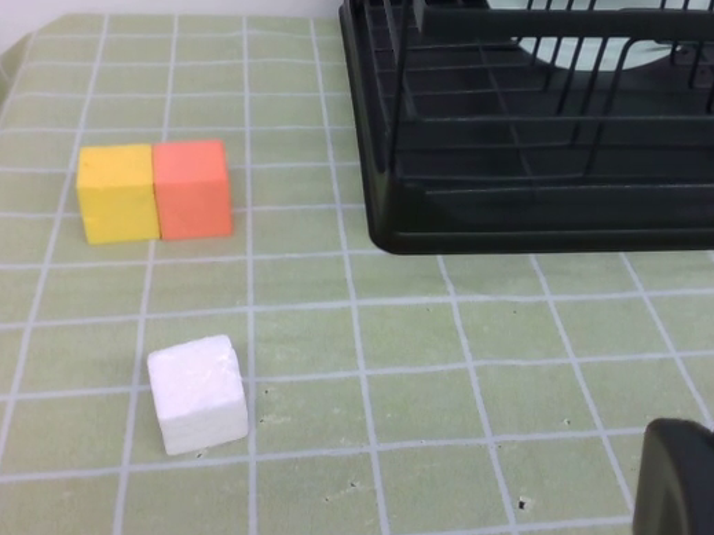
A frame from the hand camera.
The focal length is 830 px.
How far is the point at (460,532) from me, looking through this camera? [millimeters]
325 millimeters

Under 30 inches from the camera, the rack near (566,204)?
Yes

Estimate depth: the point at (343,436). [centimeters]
35.9 centimeters

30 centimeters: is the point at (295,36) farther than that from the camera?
Yes

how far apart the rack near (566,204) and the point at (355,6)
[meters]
0.271 meters

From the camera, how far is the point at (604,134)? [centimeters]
51.6 centimeters

